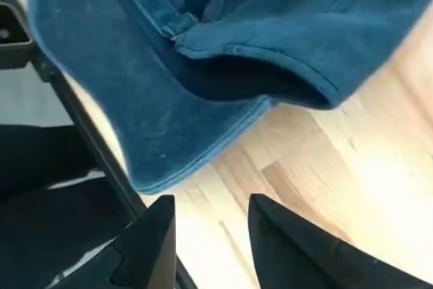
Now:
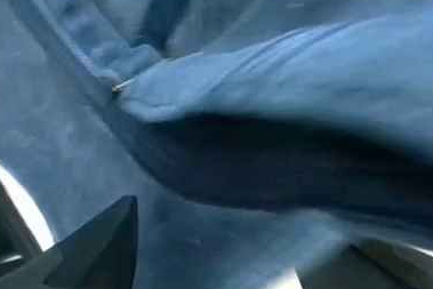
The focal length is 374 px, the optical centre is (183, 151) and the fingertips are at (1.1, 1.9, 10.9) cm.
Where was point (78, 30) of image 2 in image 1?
[146, 0]
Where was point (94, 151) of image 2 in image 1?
[150, 76]
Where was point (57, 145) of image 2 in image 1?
[125, 73]
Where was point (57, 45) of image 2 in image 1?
[134, 10]
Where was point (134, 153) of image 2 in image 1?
[177, 77]
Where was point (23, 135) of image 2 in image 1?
[101, 65]
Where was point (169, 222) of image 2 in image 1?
[197, 113]
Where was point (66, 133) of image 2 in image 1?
[132, 65]
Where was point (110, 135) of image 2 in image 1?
[162, 66]
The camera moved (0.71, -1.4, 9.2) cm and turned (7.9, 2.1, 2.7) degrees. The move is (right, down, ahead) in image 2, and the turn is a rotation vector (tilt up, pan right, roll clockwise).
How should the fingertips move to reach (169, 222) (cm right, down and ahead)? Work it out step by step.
In image 1: (197, 113)
Lens distortion: small
Corrected for the turn = (197, 113) rotated by (-7.9, -2.1, -2.7) degrees = (183, 164)
Disparity in y = 164 - 222 = -58 px
Pixels from centre = 164 - 151 = 13 px
Depth = (focal length * move down - pixels from centre * move ahead) / disparity = (374 * (-1.4) - 13 * 9.2) / (-58) = (-523.6 - 119.6) / (-58) = -643.2 / (-58) = 11.1 cm
Right of the camera = (x - centre x) * depth / focal length = (169 - 183) * 11.1 / 374 = -0.4 cm
Down from the camera = (y - centre y) * depth / focal length = (222 - 151) * 11.1 / 374 = 2.1 cm
From the fingertips = (right, down, depth) - fingertips = (-0.4, 2.1, 11.1) - (1.1, 1.9, 10.9) = (-1.5, 0.2, 0.2) cm
Between the fingers? yes
